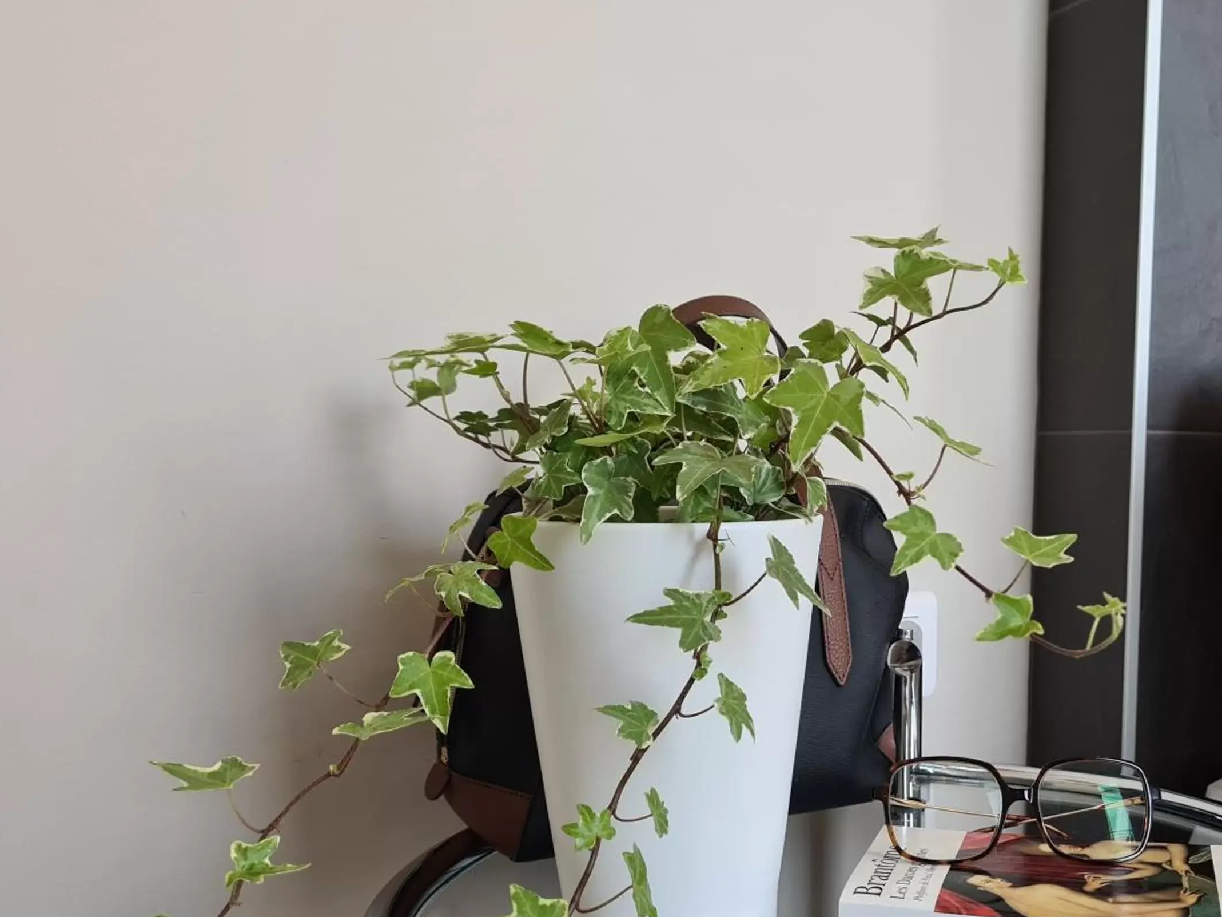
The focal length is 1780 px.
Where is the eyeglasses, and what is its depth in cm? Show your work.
Pixel: (984, 808)
Endpoints: (878, 798), (1153, 812)
Span in pixels = sqrt((1153 - 878)^2 + (812 - 798)^2) = 275 px
Real span ≈ 14.9 cm
Distance from the camera = focal length * real span / span in pixels = 1780 * 14.9 / 275 = 96.4 cm
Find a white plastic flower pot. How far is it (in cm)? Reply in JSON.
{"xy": [683, 757], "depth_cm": 75.6}
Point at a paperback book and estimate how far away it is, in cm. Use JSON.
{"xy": [1062, 914], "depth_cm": 77.6}
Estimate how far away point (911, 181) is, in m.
1.132
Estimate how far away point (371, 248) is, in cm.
95.3
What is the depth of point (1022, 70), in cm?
117.7
